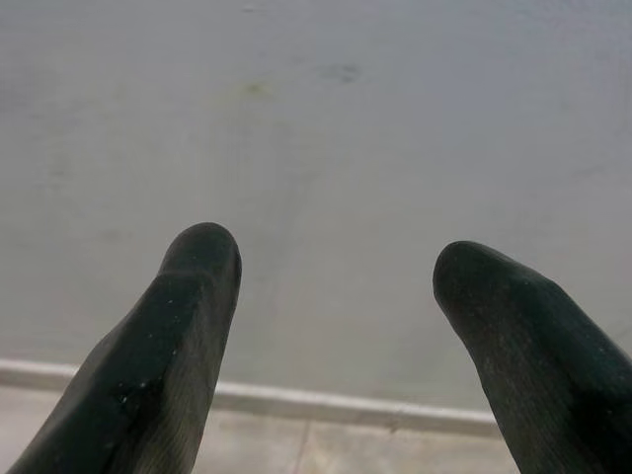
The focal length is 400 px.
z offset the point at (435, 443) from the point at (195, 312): 73.6 cm
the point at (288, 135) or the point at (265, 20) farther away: The point at (288, 135)
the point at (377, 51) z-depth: 31.1 cm
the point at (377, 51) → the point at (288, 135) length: 10.3 cm
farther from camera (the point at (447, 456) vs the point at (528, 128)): The point at (447, 456)
